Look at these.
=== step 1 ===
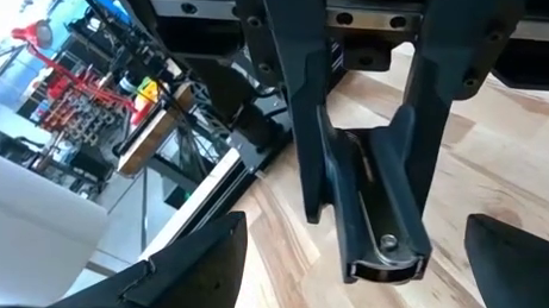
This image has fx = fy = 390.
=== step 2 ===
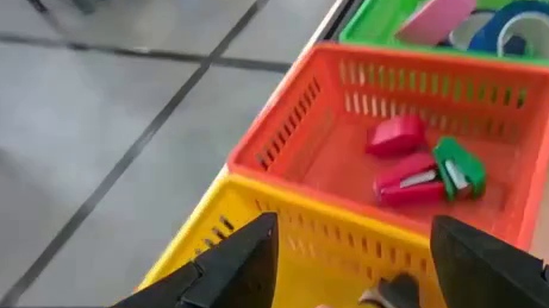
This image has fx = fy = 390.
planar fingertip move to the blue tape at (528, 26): Right by 0.118 metres, up by 0.059 metres
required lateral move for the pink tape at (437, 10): Right
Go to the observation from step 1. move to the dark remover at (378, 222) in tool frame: Right by 0.003 metres, up by 0.009 metres, back by 0.008 metres
